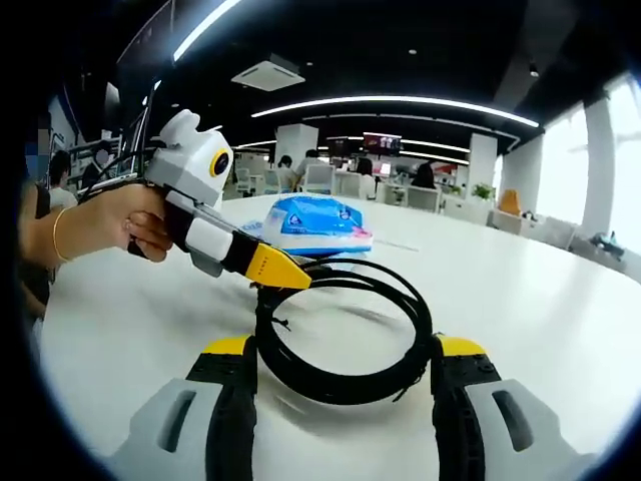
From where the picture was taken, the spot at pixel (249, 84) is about 2869 millimetres away.
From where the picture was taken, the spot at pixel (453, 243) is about 468 millimetres away.
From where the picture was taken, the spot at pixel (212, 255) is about 123 millimetres away.
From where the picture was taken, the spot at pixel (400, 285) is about 253 millimetres away.
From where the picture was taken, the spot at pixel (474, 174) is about 4665 millimetres away.
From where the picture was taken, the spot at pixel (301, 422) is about 87 millimetres away.
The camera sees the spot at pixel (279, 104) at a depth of 4109 millimetres.
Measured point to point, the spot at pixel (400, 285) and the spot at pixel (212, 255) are 209 millimetres apart.
